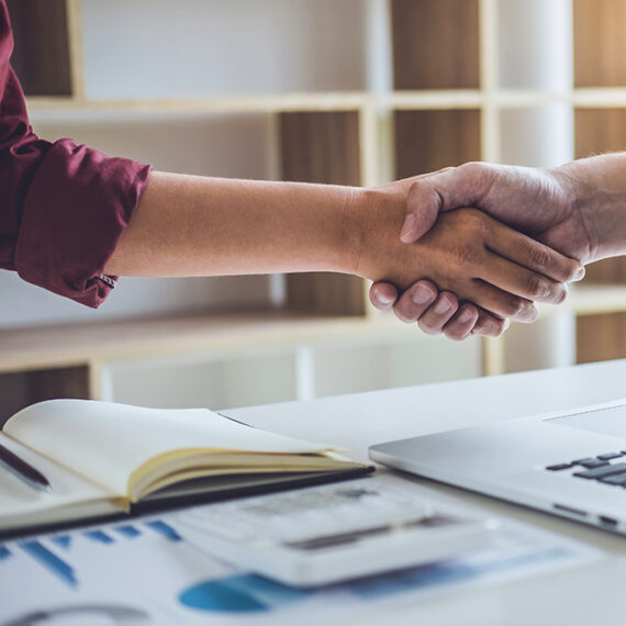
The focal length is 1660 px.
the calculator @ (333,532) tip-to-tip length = 17 centimetres
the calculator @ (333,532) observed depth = 89 centimetres
